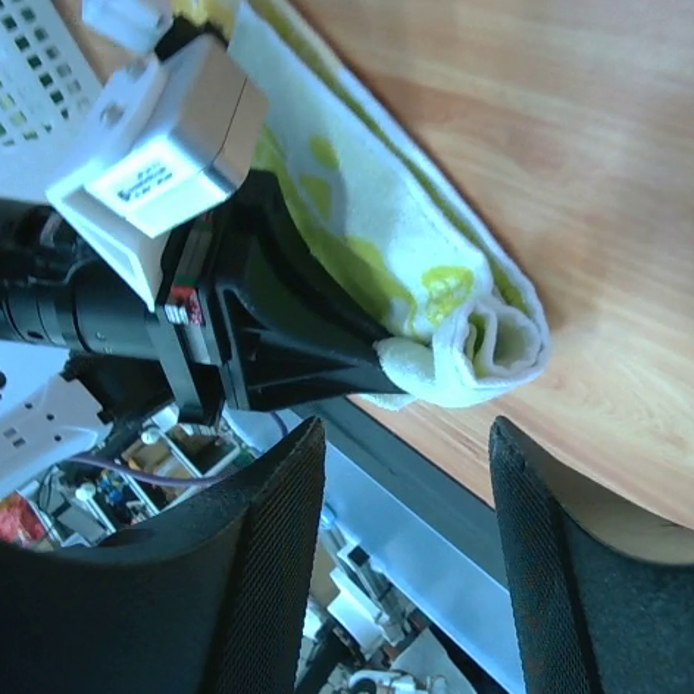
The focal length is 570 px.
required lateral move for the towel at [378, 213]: left
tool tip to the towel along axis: 95 millimeters
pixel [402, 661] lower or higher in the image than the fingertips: lower
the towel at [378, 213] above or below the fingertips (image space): above
